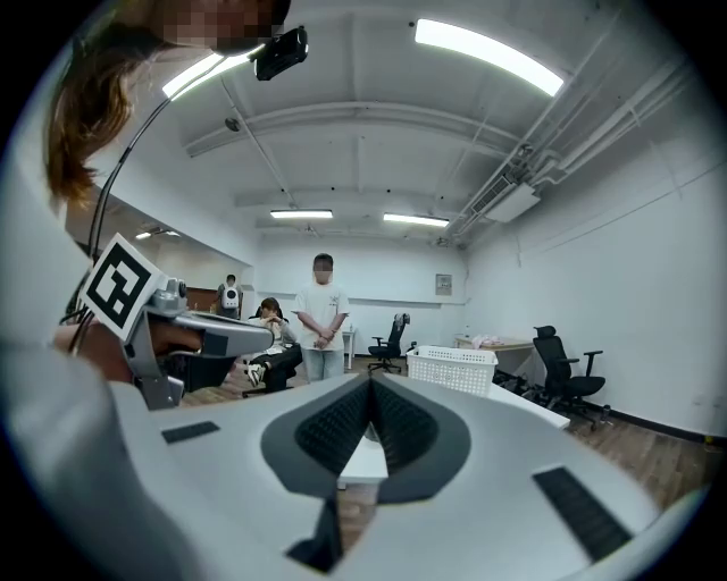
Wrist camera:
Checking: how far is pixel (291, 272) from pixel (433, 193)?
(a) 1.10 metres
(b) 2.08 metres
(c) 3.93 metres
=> c
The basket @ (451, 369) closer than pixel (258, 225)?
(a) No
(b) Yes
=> b
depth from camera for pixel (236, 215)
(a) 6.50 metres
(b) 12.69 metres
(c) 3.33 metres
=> c
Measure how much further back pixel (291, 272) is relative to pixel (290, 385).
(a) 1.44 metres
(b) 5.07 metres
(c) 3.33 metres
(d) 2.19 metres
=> d
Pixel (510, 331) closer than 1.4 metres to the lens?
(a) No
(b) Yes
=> a
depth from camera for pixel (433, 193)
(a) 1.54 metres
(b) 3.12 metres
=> b
